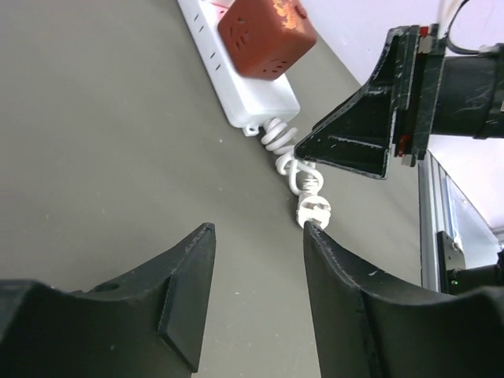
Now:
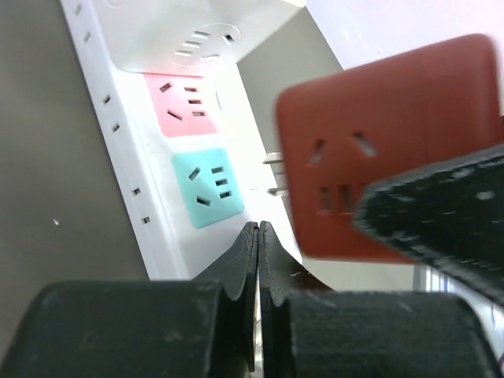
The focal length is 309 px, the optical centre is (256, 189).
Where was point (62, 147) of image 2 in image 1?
[218, 110]
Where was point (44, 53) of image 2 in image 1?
[202, 69]
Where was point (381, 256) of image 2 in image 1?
on the gripper
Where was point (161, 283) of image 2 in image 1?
on the gripper
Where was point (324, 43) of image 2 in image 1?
[328, 49]
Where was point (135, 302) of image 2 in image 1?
on the gripper
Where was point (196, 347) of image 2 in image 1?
on the gripper
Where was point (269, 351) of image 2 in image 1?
on the gripper
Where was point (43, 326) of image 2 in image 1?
on the gripper
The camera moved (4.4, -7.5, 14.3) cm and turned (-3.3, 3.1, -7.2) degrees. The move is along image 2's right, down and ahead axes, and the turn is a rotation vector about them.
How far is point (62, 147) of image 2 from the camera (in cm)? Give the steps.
Same point in image 1: (218, 110)
Lens distortion: small
With the camera's turn undone = (218, 110) rotated by (3.3, -3.1, 7.2) degrees = (212, 85)
Disparity in x = 212 − 62 = 150 px
Pixels from centre = 212 − 256 = -44 px
Depth = (focal length × move right − pixels from centre × move ahead) / disparity = (309 × 4.4 − (-44) × 14.3) / 150 = (1359.6 − (-629.2)) / 150 = 1988.8 / 150 = 13.3 cm
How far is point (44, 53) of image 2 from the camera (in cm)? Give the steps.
Same point in image 1: (202, 69)
Lens distortion: small
With the camera's turn undone = (202, 69) rotated by (3.3, -3.1, 7.2) degrees = (200, 40)
Disparity in x = 200 − 44 = 156 px
Pixels from centre = 200 − 256 = -56 px
Depth = (focal length × move right − pixels from centre × move ahead) / disparity = (309 × 4.4 − (-56) × 14.3) / 156 = (1359.6 − (-800.8)) / 156 = 2160.4 / 156 = 13.8 cm
